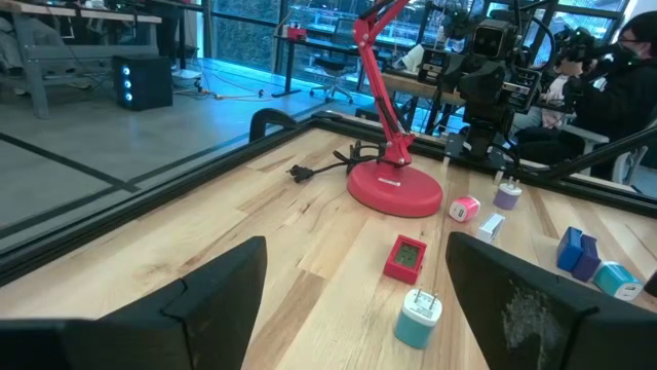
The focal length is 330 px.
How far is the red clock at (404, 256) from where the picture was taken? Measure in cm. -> 36.8 centimetres
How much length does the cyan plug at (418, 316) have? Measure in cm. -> 4.5 centimetres
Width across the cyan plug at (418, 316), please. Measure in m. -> 0.028 metres
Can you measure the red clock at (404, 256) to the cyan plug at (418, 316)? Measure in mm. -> 110 millimetres
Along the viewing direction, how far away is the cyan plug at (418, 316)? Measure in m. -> 0.262 metres
